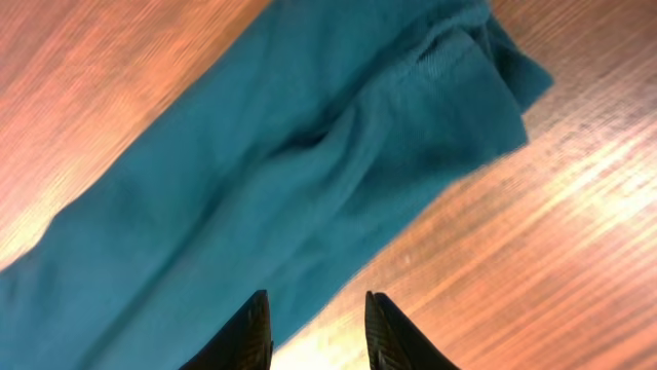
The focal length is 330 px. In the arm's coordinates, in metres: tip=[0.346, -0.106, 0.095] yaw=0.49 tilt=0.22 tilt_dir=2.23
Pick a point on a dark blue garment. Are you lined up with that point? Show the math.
Dark blue garment: at (363, 98)
Spot straight below the gripper: (332, 206)
Gap right in the image: about 0.017 m
Gap up in the image: about 0.061 m
Image right, in the arm's axes = (cos(yaw), sin(yaw)) = (cos(0.49), sin(0.49)) = (0.882, 0.471)
Image up, in the arm's axes = (-sin(yaw), cos(yaw)) = (-0.471, 0.882)
Move = gap right * image right + gap up * image up = 0.017 * (0.882, 0.471) + 0.061 * (-0.471, 0.882) = (-0.014, 0.062) m
Target = tip + move = (0.346, -0.106) + (-0.014, 0.062) = (0.332, -0.044) m
Length of the move = sqrt((-0.014)^2 + 0.062^2) = 0.064 m
Lined up (within 0.02 m)? 0.064 >= 0.02, so no
